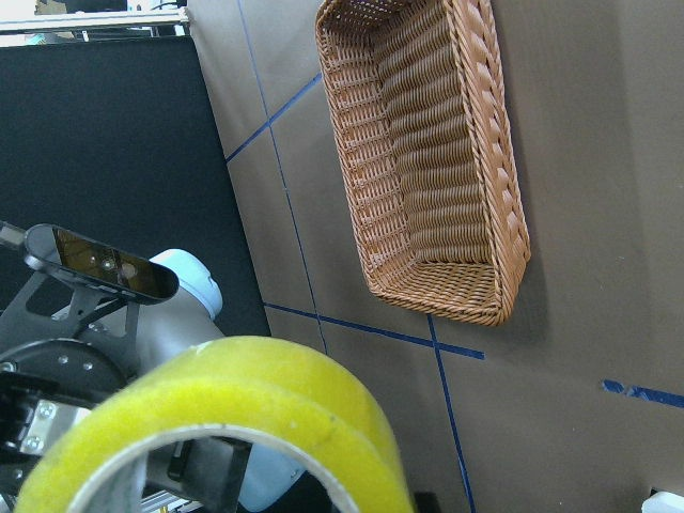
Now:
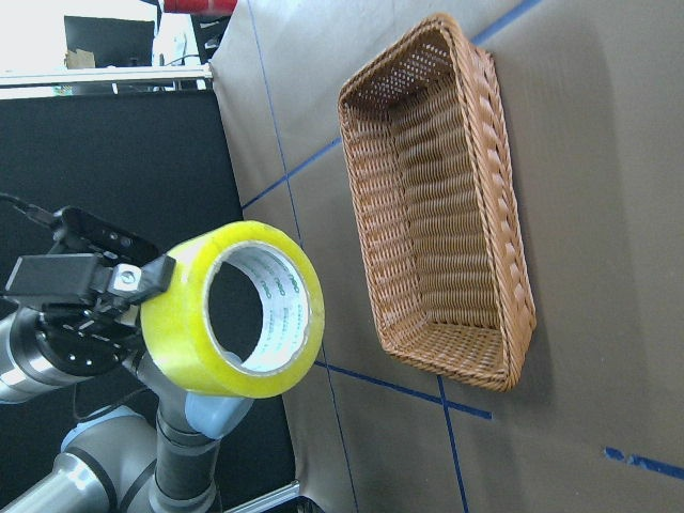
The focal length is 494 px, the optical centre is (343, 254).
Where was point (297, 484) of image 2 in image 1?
hidden
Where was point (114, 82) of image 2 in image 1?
[88, 29]
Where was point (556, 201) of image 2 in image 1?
[552, 117]
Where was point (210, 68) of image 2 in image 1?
[185, 12]
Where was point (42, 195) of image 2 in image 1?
[15, 151]
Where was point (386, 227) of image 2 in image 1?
[371, 163]
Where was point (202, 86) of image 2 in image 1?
[180, 32]
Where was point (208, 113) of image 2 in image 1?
[187, 61]
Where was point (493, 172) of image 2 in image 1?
[483, 89]
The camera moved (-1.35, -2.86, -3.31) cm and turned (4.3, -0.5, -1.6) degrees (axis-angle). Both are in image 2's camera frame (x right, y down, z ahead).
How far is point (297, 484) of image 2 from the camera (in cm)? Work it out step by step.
In image 1: hidden, so can't triangulate
Depth ≈ 143.1 cm
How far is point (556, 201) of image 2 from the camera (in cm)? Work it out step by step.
In image 1: (552, 117)
Lens distortion: small
With the camera's turn undone = (552, 117) rotated by (-4.3, 0.5, 1.6) degrees = (557, 162)
Shift in y = 162 - 201 = -39 px
Pixels from centre = 162 - 254 = -92 px
Depth = (focal length * move down - pixels from centre * move ahead) / shift = (494 * (-2.86) - (-92) * (-3.31)) / (-39) = (-1412.84 - 304.52) / (-39) = -1717.36 / (-39) = 44.0 cm
